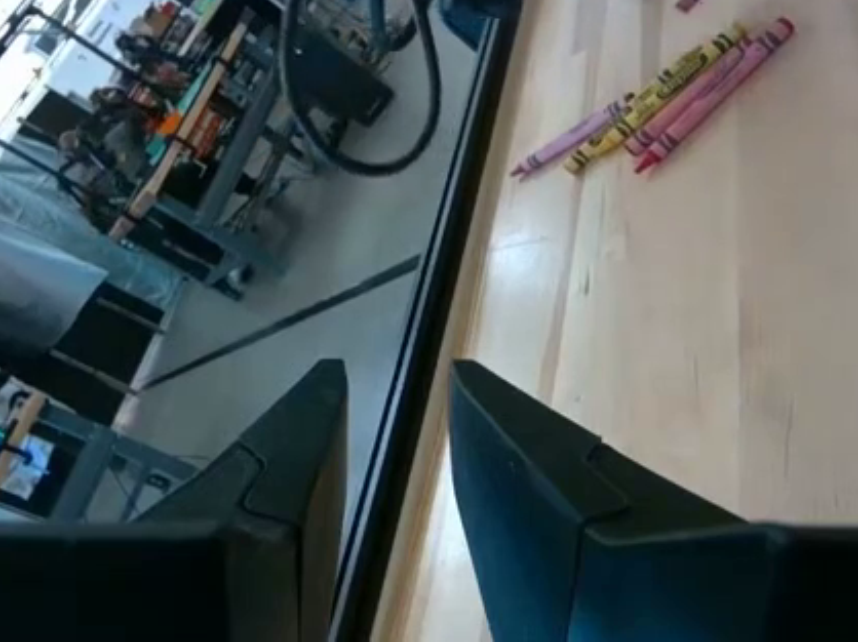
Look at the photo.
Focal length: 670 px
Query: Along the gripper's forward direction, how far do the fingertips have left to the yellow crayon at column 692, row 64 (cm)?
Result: 26.7 centimeters.
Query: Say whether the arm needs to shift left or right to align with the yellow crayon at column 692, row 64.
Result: Right.
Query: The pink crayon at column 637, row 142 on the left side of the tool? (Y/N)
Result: N.
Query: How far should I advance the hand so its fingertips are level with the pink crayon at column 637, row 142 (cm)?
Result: 26.0 centimeters.
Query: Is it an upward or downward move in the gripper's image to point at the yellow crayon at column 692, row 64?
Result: Up.
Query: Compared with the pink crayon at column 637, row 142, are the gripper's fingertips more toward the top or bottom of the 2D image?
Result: Bottom.
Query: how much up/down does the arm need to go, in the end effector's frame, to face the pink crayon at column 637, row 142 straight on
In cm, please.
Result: 0.3 centimeters up.
